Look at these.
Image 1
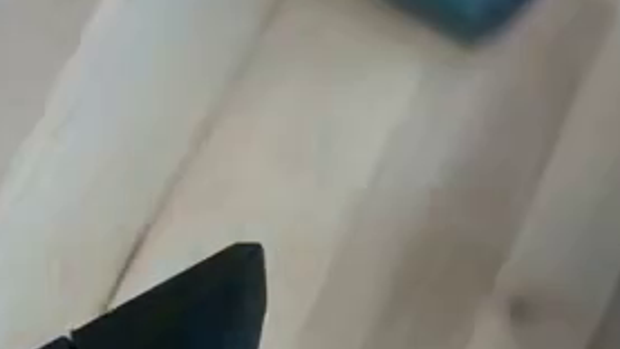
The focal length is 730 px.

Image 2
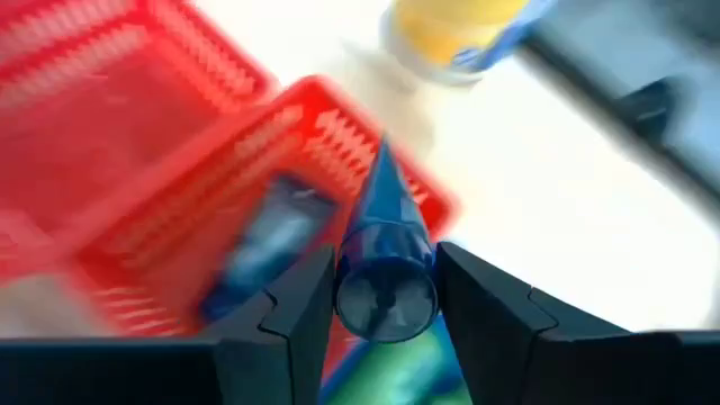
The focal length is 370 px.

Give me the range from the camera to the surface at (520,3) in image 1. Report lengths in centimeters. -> 17.2 centimetres.
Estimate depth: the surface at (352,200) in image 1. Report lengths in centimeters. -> 20.4 centimetres.
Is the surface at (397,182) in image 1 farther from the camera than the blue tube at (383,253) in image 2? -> Yes.
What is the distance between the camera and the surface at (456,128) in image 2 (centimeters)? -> 29.8 centimetres.
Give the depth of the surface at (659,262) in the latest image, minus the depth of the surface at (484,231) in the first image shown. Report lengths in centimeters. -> 10.5 centimetres.
